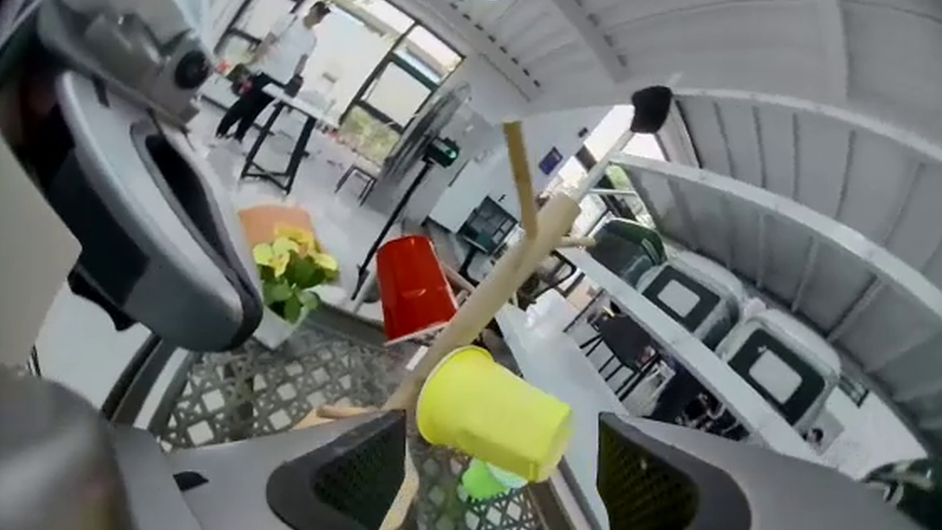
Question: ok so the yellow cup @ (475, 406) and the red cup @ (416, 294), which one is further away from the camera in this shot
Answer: the red cup

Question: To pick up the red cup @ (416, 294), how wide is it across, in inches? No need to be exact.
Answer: 2 in

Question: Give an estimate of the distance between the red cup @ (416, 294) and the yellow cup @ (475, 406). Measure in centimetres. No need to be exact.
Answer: 9 cm

